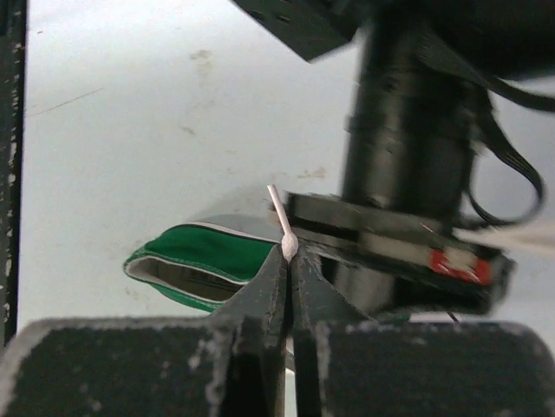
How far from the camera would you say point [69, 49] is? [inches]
13.8 in

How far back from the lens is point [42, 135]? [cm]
34.4 cm

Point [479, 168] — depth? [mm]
318 mm

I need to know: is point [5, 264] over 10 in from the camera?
Yes

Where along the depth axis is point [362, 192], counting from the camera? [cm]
15.9 cm

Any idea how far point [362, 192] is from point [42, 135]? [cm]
31.7 cm

